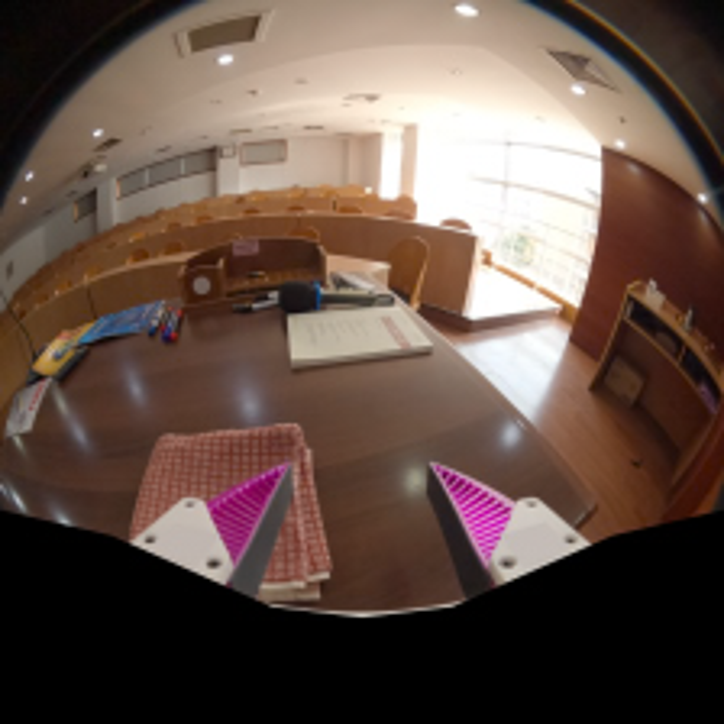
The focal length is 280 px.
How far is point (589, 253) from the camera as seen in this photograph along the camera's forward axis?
8.350ft

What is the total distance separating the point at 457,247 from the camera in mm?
2274

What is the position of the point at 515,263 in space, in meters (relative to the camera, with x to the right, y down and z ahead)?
(2.477, -1.578, 3.899)

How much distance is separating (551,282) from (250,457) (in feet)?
14.519

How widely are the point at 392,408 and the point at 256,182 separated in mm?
7279

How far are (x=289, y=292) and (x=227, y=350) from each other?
19.1cm

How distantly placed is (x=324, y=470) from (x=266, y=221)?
298.4 centimetres

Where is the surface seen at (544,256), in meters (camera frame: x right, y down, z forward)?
(2.691, -1.536, 3.325)

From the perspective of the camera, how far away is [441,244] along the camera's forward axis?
231.9 cm

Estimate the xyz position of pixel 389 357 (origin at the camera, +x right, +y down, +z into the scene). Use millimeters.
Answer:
(47, -7, 492)

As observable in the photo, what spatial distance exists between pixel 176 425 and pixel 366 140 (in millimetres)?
7547

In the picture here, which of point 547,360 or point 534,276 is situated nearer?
point 547,360

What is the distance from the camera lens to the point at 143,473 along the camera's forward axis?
0.839ft

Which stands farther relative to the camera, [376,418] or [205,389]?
[205,389]

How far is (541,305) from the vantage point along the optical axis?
313.3 cm

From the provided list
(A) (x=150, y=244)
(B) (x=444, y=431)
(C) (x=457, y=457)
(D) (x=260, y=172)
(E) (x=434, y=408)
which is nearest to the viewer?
(C) (x=457, y=457)

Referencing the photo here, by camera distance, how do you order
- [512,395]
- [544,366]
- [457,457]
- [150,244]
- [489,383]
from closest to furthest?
[457,457] → [489,383] → [512,395] → [544,366] → [150,244]

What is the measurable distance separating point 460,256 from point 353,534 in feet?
8.266

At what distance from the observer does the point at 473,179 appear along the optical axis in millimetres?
4041

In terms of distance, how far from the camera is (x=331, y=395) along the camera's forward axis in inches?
15.95

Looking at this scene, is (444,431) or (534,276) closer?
(444,431)

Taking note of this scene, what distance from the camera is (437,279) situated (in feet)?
8.365

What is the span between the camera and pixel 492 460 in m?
0.313
